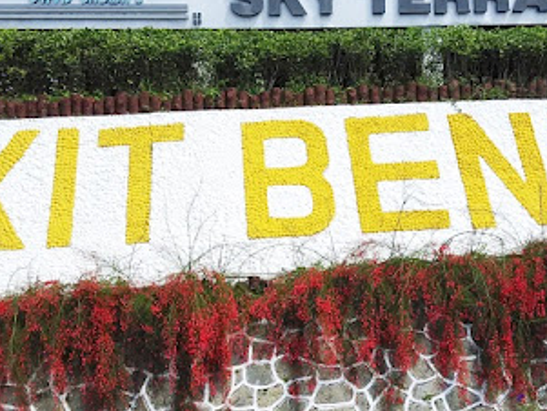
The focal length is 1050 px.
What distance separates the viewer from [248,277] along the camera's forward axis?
431 inches

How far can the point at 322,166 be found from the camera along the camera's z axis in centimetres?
1260

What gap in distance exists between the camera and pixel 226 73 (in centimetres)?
1435

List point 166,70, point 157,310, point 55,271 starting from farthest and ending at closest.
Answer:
1. point 166,70
2. point 55,271
3. point 157,310

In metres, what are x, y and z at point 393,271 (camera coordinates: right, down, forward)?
(1.14, 0.63, 9.94)

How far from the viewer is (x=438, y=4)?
1649cm

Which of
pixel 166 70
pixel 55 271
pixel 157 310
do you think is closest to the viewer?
pixel 157 310

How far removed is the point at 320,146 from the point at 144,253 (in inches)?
106

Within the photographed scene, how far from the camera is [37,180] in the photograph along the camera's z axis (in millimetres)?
12453

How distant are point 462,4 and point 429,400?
8409 millimetres

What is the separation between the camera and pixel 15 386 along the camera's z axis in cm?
954

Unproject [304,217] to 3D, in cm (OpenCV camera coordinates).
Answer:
(35, 14, 1196)

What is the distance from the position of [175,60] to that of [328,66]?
2.05 meters

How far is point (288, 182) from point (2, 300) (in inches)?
154

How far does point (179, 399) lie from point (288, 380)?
1030 mm

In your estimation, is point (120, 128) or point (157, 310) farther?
point (120, 128)

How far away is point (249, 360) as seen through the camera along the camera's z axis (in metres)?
9.79

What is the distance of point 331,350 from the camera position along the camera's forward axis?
385 inches

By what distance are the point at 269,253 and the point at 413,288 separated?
7.08 ft

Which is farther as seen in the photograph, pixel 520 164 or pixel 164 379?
pixel 520 164

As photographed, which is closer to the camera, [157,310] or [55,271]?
[157,310]

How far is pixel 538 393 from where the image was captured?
32.6 feet

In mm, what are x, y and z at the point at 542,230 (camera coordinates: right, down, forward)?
(3010, 273, 11665)
